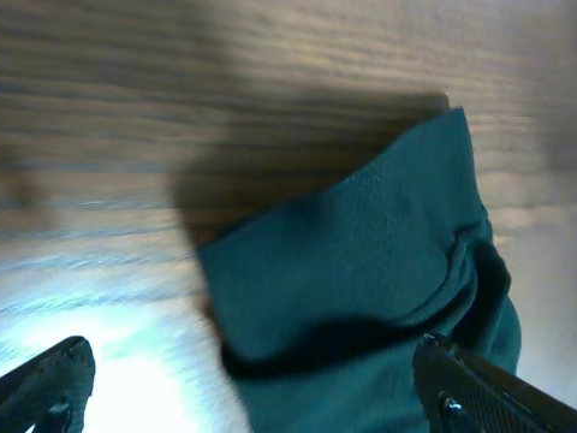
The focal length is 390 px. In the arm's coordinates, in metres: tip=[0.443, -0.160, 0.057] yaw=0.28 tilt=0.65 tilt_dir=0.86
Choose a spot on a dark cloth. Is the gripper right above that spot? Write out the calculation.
Dark cloth: at (361, 268)
Going straight down, the gripper lands at: (161, 287)
Error right in the image ≈ 0.089 m
Error up in the image ≈ 0.001 m
Image right, in the arm's axes = (cos(yaw), sin(yaw)) = (cos(0.28), sin(0.28)) = (0.961, 0.276)
Image up, in the arm's axes = (-sin(yaw), cos(yaw)) = (-0.276, 0.961)
Move = error right × image right + error up × image up = 0.089 × (0.961, 0.276) + 0.001 × (-0.276, 0.961) = (0.085, 0.026) m
Goal = tip + move = (0.443, -0.160) + (0.085, 0.026) = (0.528, -0.134) m
Distance to move = √(0.085² + 0.026²) = 0.089 m
Lined up (within 0.02 m)? 0.089 ≥ 0.02, so no
